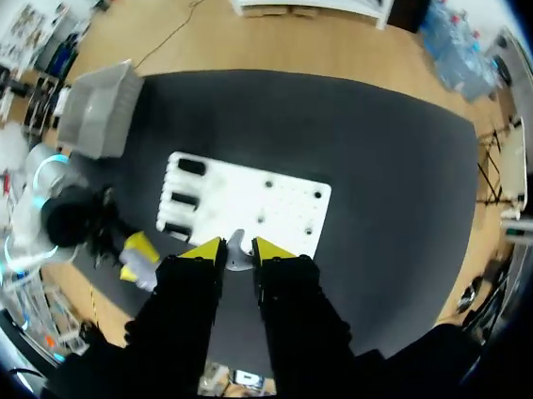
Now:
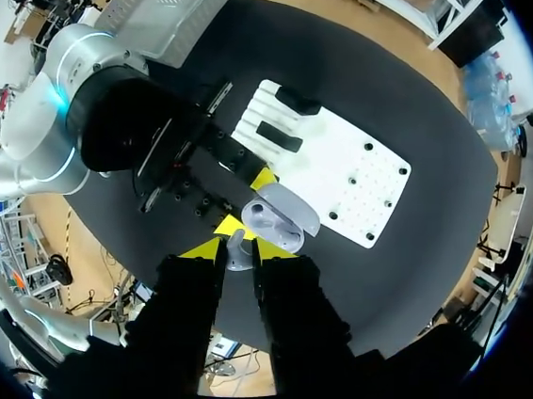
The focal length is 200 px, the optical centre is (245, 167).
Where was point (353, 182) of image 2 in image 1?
[262, 221]
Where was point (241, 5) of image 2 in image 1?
[153, 85]
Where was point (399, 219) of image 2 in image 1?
[330, 242]
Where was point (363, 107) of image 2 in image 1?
[260, 146]
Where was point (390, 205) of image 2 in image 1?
[310, 232]
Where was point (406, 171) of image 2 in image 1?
[321, 194]
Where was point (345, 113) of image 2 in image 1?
[241, 159]
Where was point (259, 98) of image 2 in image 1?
[172, 169]
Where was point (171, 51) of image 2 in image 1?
[108, 147]
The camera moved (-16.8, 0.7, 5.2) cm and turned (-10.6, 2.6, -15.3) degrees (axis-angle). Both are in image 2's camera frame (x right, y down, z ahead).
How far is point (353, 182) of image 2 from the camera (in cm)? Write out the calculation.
Same point in image 1: (262, 221)
Lens distortion: too large to triangulate
Depth: about 26.9 cm
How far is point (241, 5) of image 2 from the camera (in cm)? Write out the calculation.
Same point in image 1: (153, 85)
Lens distortion: too large to triangulate
Depth: about 31.6 cm
